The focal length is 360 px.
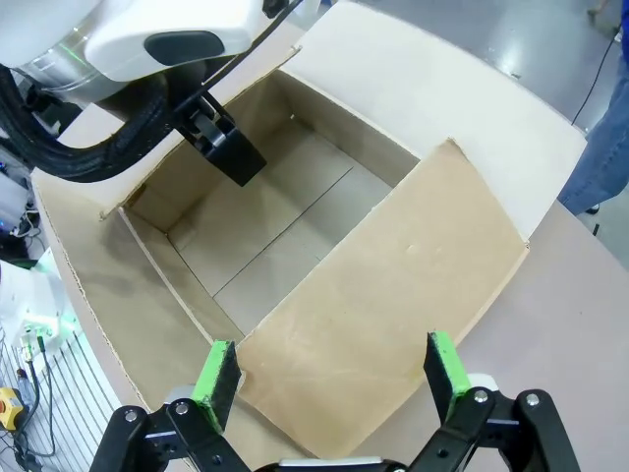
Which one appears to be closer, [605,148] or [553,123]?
[553,123]

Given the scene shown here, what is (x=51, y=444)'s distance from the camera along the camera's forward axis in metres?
0.532

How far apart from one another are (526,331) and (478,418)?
314 mm

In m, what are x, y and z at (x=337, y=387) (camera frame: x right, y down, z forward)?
(0.016, 0.103, 0.239)

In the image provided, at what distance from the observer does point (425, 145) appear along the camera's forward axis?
314mm

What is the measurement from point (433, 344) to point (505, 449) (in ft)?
0.163

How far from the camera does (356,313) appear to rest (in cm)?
23.8

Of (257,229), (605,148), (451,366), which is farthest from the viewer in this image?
(605,148)

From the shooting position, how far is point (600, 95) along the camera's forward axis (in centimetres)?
127.4

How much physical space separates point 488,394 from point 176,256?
411mm

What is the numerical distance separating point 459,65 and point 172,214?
388 millimetres

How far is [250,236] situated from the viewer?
1.414 feet

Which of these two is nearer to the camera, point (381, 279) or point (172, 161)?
point (381, 279)

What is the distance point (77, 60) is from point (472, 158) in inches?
11.97

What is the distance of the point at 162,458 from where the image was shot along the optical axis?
8.9 cm

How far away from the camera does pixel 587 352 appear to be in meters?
0.307

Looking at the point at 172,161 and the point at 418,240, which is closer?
the point at 418,240

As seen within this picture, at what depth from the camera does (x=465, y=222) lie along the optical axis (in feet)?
0.816

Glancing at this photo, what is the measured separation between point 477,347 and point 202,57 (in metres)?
0.356

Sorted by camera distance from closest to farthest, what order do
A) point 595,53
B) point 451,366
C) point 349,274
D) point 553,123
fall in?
point 451,366
point 349,274
point 553,123
point 595,53

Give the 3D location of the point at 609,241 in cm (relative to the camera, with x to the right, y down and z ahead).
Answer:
(116.1, -0.7, 106.2)

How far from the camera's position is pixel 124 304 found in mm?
226

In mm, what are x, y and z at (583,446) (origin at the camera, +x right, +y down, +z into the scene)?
(303, 230, 270)
